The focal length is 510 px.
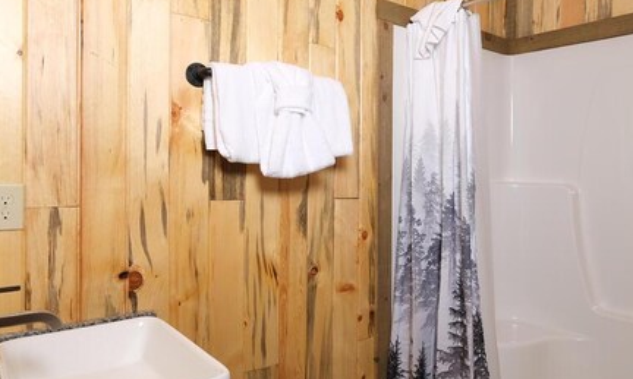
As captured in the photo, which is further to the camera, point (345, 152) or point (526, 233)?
point (526, 233)

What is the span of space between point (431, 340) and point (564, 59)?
4.76 feet

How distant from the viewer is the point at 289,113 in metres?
1.59

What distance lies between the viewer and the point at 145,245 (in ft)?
4.76

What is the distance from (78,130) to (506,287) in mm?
2044

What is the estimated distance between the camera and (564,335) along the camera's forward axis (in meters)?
2.22

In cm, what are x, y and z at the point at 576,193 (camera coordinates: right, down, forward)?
(117, 2, 227)

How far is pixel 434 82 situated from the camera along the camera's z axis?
74.8 inches

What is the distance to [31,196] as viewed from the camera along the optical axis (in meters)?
1.27

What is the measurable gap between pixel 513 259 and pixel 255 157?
5.13ft

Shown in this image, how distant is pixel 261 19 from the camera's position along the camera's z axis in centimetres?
168

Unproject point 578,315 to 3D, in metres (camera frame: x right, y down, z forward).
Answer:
(1.16, 0.56, 2.22)

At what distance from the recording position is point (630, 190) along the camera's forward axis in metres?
2.10

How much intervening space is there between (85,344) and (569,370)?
1.97 metres

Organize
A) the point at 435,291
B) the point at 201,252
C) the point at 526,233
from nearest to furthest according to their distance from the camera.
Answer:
1. the point at 201,252
2. the point at 435,291
3. the point at 526,233

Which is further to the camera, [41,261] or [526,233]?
[526,233]

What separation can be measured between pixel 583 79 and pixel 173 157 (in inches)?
72.5

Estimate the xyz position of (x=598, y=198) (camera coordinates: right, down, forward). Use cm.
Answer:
(123, 4, 220)

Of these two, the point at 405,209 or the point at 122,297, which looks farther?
the point at 405,209

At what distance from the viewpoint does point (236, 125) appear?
4.94ft

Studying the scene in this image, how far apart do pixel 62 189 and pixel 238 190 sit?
1.70 feet

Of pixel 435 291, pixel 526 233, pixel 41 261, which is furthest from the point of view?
pixel 526 233

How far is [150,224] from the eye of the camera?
146cm
